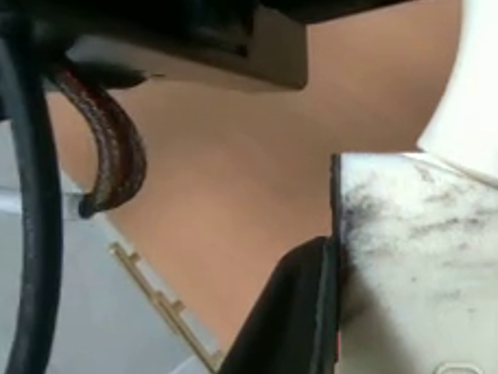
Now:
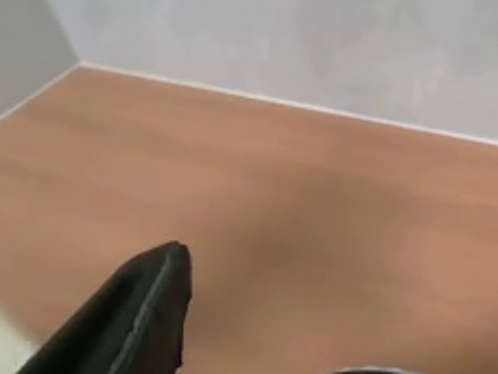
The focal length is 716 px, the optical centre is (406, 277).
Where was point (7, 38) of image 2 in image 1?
out of view
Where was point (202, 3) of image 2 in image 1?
out of view
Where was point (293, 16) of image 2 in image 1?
out of view
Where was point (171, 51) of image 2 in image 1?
out of view
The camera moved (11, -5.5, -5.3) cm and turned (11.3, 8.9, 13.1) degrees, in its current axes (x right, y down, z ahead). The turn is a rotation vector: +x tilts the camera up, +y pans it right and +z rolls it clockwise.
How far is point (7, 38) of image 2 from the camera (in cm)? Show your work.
In image 1: out of view, so can't triangulate
Depth by eye ≈ 103.1 cm
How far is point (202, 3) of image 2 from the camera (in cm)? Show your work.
In image 1: out of view, so can't triangulate
Depth by eye ≈ 91.9 cm
